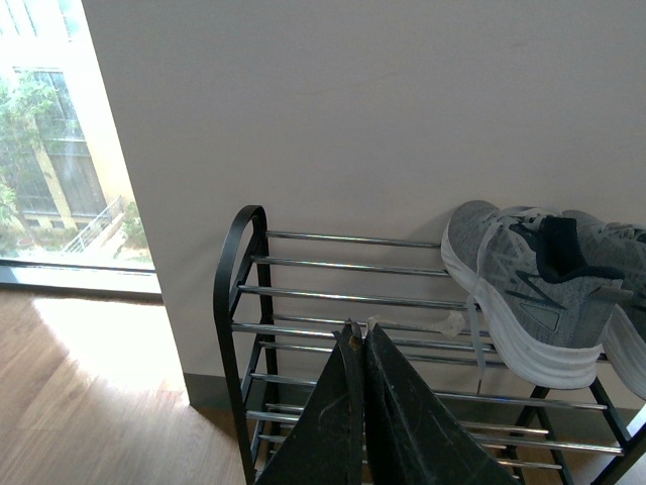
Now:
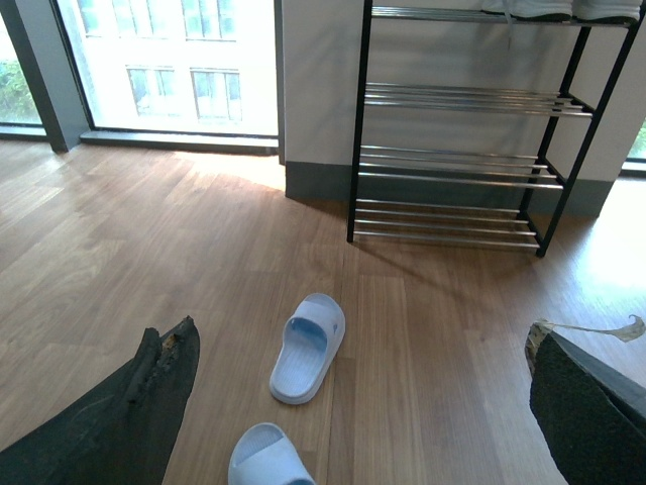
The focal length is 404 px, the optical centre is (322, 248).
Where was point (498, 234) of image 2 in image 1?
hidden
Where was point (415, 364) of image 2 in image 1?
hidden
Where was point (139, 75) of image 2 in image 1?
hidden
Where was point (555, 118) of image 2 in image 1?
hidden
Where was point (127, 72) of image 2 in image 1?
hidden
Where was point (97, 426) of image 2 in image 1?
on the gripper
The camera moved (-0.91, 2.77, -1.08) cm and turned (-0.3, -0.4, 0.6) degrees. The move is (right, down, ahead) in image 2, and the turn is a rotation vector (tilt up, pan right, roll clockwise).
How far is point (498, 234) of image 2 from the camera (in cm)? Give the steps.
In image 1: hidden, so can't triangulate
Depth ≈ 111.4 cm
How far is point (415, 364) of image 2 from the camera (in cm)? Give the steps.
In image 1: hidden, so can't triangulate
Depth ≈ 73.0 cm
